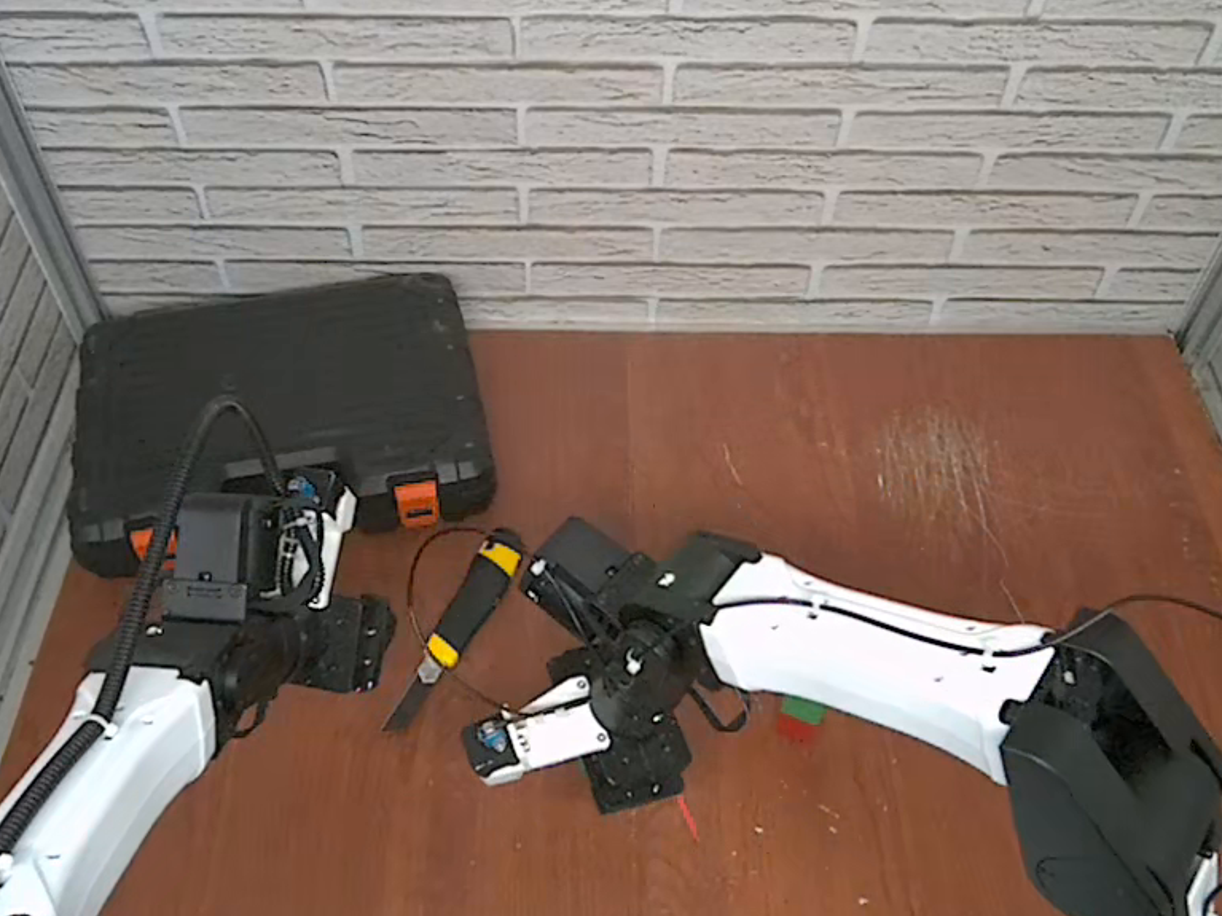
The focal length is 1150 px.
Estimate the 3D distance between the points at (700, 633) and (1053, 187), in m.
0.74
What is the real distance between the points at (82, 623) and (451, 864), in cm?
40.0
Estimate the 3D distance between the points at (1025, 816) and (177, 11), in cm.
90.5
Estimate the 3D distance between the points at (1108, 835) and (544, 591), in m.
0.36
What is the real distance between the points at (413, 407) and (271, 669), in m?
0.40
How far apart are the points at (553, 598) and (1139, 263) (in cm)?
81.8
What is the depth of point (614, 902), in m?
0.86
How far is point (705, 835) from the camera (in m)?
0.89
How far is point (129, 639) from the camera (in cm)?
62.7
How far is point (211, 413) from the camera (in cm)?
67.1
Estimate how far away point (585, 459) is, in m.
1.12
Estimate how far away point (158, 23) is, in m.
1.00
